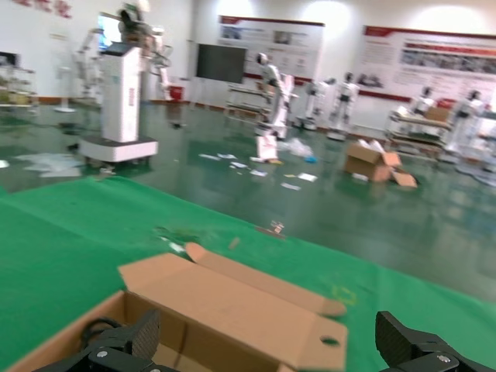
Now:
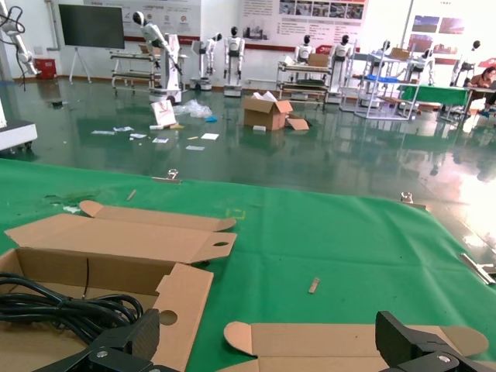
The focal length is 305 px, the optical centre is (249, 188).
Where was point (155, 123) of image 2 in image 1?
[256, 155]
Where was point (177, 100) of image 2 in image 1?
[280, 136]
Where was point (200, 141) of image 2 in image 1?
[296, 180]
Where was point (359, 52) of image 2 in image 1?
[489, 110]
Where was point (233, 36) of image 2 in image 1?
[347, 82]
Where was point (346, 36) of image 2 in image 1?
[475, 92]
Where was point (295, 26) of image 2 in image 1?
[416, 77]
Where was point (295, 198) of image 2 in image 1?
[416, 289]
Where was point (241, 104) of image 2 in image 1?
[343, 148]
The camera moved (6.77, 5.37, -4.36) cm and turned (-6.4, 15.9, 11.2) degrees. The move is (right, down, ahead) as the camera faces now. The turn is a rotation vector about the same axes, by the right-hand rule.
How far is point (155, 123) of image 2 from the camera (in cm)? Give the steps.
Same point in image 1: (256, 155)
Lens distortion: small
Corrected for the turn = (256, 155) rotated by (6.4, -15.9, -11.2) degrees = (159, 126)
Shift in x = 159 - 155 = 4 px, too small to triangulate
Depth by eye ~ 402.8 cm
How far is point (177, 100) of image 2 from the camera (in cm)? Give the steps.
Same point in image 1: (280, 136)
Lens distortion: small
Corrected for the turn = (280, 136) rotated by (6.4, -15.9, -11.2) degrees = (180, 102)
Shift in x = 180 - 177 = 3 px, too small to triangulate
Depth by eye ~ 500.2 cm
